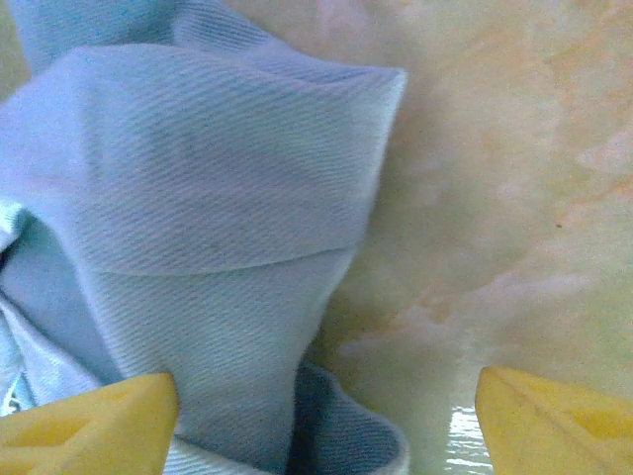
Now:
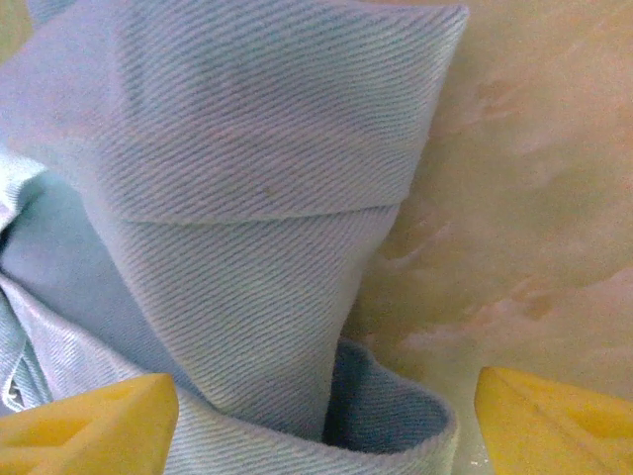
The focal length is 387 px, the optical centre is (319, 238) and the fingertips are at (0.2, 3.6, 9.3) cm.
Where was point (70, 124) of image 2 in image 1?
[43, 180]
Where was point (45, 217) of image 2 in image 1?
[37, 243]
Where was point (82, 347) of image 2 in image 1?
[67, 372]
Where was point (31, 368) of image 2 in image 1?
[29, 383]
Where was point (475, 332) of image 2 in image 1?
[392, 337]
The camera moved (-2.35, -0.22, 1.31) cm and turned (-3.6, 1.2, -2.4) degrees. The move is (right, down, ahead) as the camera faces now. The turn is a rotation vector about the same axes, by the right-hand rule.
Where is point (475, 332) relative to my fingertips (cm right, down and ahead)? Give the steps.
Match in image 1: (392, 337)
Lens distortion: small
With the camera's turn undone = (392, 337) rotated by (3.6, -1.2, 2.4) degrees = (379, 314)
Disparity in x = 379 - 475 = -96 px
Pixels from centre = 379 - 319 = 60 px
Depth = (focal length * move right - pixels from centre * move ahead) / disparity = (387 * (-2.35) - 60 * 1.31) / (-96) = (-909.45 - 78.6) / (-96) = -988.05 / (-96) = 10.3 cm
Right of the camera = (x - centre x) * depth / focal length = (475 - 319) * 10.3 / 387 = 4.2 cm
Down from the camera = (y - centre y) * depth / focal length = (332 - 238) * 10.3 / 387 = 2.5 cm
Offset = (right, down, depth) - fingertips = (4.2, 2.5, 10.3) - (0.2, 3.6, 9.3) = (4.0, -1.1, 1.0) cm
If I closed now, would that point be between the fingertips? maybe
